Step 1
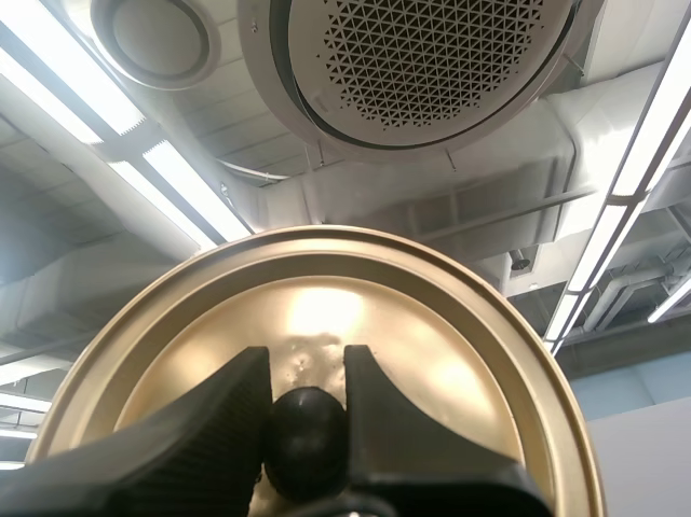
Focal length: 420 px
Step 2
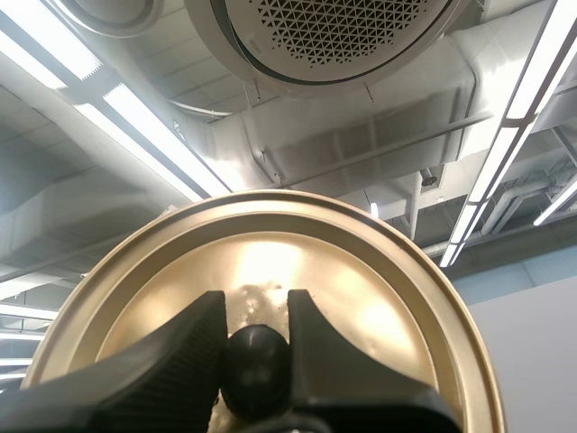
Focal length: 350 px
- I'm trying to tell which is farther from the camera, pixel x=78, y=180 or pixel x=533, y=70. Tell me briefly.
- Farther: pixel x=78, y=180
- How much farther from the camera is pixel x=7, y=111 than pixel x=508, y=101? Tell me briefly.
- Approximately 0.3 metres.
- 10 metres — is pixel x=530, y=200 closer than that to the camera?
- yes
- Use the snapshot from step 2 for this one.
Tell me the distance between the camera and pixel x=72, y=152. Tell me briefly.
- Around 2.6 metres.
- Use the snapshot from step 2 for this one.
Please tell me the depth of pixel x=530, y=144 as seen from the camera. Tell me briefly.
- 3.6 metres from the camera.
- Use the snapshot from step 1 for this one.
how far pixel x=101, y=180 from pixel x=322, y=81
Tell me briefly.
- About 1.2 metres apart.
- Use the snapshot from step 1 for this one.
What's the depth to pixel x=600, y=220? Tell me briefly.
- 2.1 metres.
